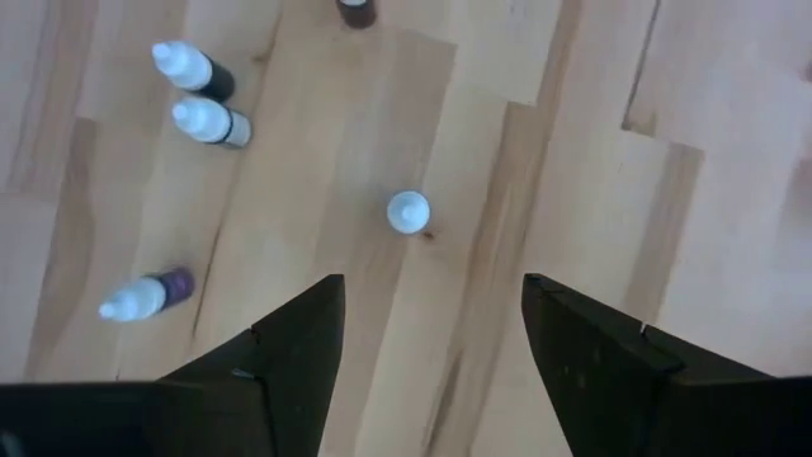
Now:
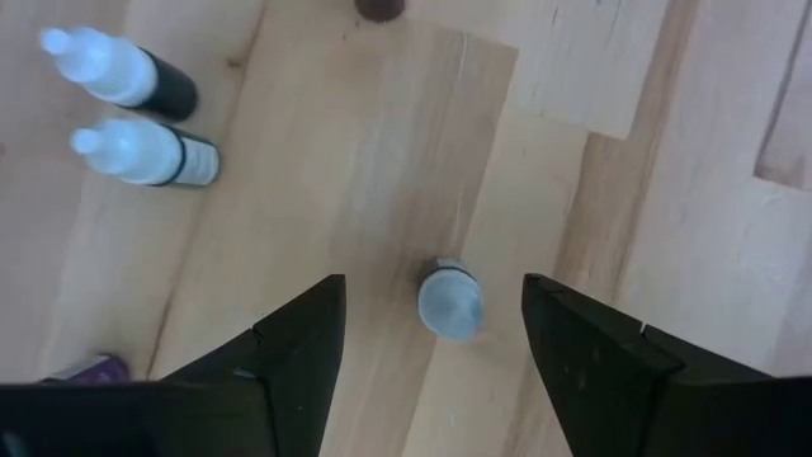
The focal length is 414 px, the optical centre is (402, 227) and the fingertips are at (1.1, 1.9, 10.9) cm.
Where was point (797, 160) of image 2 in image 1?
[651, 115]
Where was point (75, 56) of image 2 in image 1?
[169, 59]
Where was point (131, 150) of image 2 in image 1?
[204, 117]
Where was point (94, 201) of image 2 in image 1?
[163, 158]
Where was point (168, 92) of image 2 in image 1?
[217, 80]
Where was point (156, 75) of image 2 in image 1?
[211, 70]
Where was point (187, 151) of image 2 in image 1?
[233, 120]
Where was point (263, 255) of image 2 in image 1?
[284, 194]
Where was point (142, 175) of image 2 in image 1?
[208, 135]
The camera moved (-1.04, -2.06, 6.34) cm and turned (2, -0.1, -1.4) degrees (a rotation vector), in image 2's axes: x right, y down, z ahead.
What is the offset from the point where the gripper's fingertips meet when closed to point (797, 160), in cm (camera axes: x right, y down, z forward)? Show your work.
Same point in image 1: (651, 115)
Lens distortion: small
Corrected for the turn = (651, 115) rotated by (-2, 0.1, 1.4) degrees = (652, 136)
Parallax in x = 652 - 797 = -145 px
Pixels from centre = 652 - 402 = 250 px
Depth = (focal length × move right - pixels from centre × move ahead) / parallax = (414 × (-1.04) - 250 × 6.34) / (-145) = (-430.56 - 1585) / (-145) = -2015.56 / (-145) = 13.9 cm
Right of the camera ≈ 13.5 cm
Down from the camera ≈ -2.3 cm
Offset = (right, down, depth) - fingertips = (13.5, -2.3, 13.9) - (1.1, 1.9, 10.9) = (12.4, -4.2, 3.0) cm
Would the fingertips close on that exact spot? no
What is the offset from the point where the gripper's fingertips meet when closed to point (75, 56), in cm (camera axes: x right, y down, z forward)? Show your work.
Same point in image 1: (169, 59)
Lens distortion: small
Corrected for the turn = (169, 59) rotated by (-2, 0.1, 1.4) degrees = (177, 70)
Parallax in x = 177 - 75 = 102 px
Pixels from centre = 177 - 402 = -225 px
Depth = (focal length × move right - pixels from centre × move ahead) / parallax = (414 × (-1.04) - (-225) × 6.34) / 102 = (-430.56 - (-1426.5)) / 102 = 995.94 / 102 = 9.8 cm
Right of the camera ≈ -7.9 cm
Down from the camera ≈ -4.1 cm
Offset = (right, down, depth) - fingertips = (-7.9, -4.1, 9.8) - (1.1, 1.9, 10.9) = (-9.0, -6.0, -1.1) cm
Would the fingertips close on that exact spot? no
